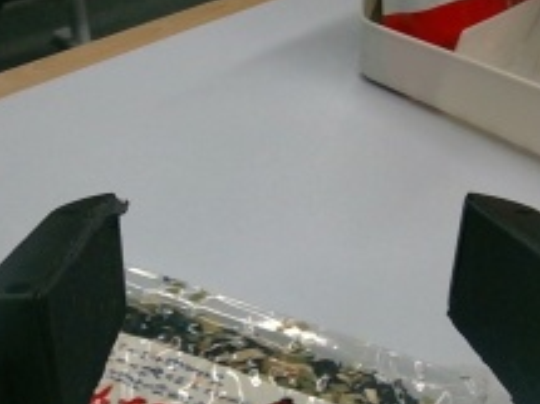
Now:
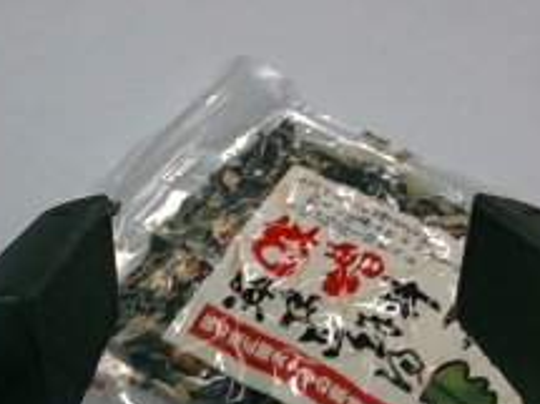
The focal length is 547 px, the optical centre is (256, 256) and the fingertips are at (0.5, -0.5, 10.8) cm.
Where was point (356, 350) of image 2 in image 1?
out of view
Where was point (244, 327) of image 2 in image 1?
out of view
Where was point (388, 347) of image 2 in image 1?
out of view
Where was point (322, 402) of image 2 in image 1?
out of view
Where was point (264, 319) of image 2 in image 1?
out of view
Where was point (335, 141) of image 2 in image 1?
[134, 290]
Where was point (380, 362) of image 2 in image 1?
out of view
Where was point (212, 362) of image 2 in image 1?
out of view
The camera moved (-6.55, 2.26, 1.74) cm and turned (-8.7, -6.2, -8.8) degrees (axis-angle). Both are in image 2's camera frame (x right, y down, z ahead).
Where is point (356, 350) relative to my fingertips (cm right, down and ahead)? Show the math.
Match in image 1: out of view, so can't triangulate
Estimated depth ~ 18.9 cm
Right of the camera = (x - centre x) * depth / focal length = (356 - 256) * 18.9 / 547 = 3.5 cm
Down from the camera = (y - centre y) * depth / focal length = (350 - 256) * 18.9 / 547 = 3.2 cm
From the fingertips = (right, down, depth) - fingertips = (3.5, 3.2, 18.9) - (0.5, -0.5, 10.8) = (3.0, 3.7, 8.1) cm
Between the fingers? no
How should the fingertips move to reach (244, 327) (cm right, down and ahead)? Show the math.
Match in image 1: out of view, so can't triangulate
Estimated depth ~ 19.1 cm
Right of the camera = (x - centre x) * depth / focal length = (244 - 256) * 19.1 / 547 = -0.4 cm
Down from the camera = (y - centre y) * depth / focal length = (327 - 256) * 19.1 / 547 = 2.5 cm
From the fingertips = (right, down, depth) - fingertips = (-0.4, 2.5, 19.1) - (0.5, -0.5, 10.8) = (-0.9, 3.0, 8.3) cm
Between the fingers? no
